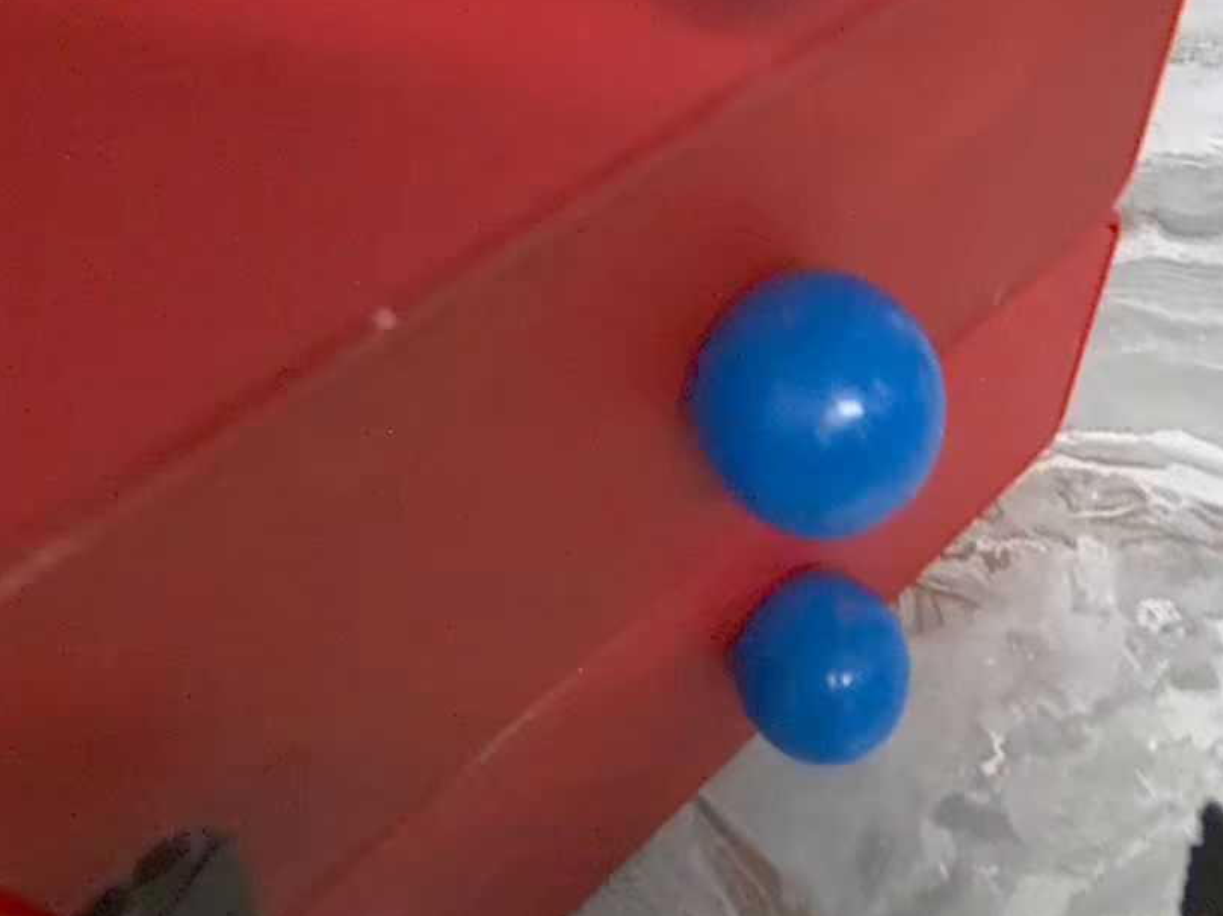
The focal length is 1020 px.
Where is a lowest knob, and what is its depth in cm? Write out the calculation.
Position in the image: (818, 671)
Opposite edges: (752, 618), (899, 723)
Size in pixels = √((899 - 752)² + (723 - 618)²) = 181 px
Actual size ≈ 2.9 cm
Distance = focal length · actual size / size in pixels = 1020 · 2.9 / 181 = 16.3 cm
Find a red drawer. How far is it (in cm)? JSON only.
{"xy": [85, 89], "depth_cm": 6.2}
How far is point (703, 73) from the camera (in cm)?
9.6
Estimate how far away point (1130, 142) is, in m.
0.175
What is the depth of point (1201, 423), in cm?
25.3
